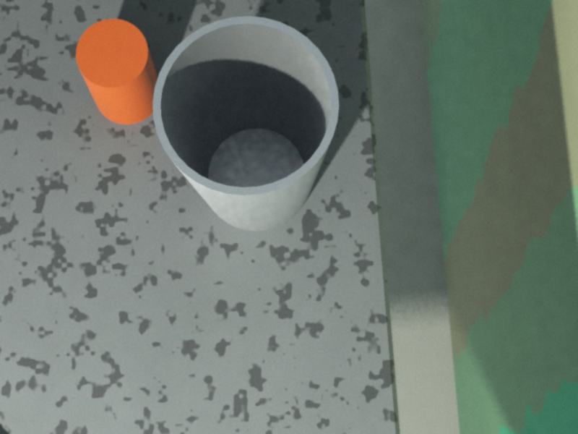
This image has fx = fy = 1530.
relative depth the surface at [555, 182] wrt the cylinder near [118, 70]:
256 mm
relative depth the surface at [541, 30] wrt the surface at [282, 224]:
230 mm
distance from the cylinder near [118, 70] to the cup near [247, 117]:
65 mm
